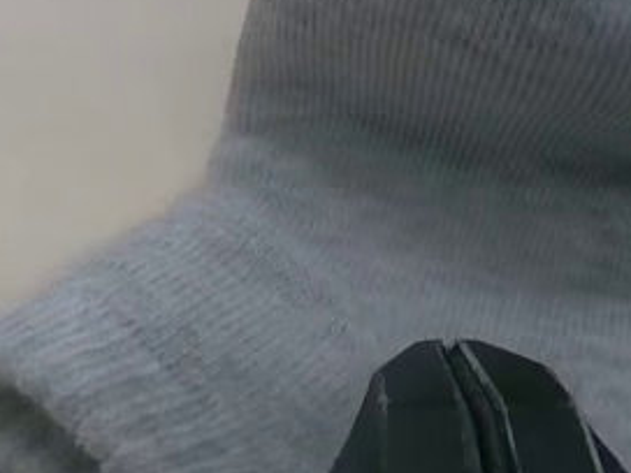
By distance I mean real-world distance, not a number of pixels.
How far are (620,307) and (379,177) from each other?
0.036m

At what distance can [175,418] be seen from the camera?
0.088 metres

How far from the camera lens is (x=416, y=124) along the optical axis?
12.2 cm

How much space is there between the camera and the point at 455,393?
0.246ft

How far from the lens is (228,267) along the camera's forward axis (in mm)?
107

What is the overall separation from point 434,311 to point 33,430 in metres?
0.050

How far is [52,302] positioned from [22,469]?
1.8 centimetres

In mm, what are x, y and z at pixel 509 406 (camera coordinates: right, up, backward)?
(15, -14, -72)

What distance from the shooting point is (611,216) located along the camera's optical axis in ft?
0.405

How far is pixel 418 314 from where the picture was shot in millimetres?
114

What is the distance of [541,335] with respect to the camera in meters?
0.113

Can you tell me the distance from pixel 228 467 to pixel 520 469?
0.101ft

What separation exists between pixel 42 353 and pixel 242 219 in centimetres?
3.4

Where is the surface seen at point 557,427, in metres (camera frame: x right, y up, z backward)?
(0.019, -0.015, -0.071)

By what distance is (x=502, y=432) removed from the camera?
0.069 meters

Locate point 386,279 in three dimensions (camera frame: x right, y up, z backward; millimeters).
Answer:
(9, -6, -117)

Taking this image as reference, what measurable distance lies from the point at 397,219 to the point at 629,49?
0.036 m

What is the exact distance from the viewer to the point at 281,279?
11.0cm
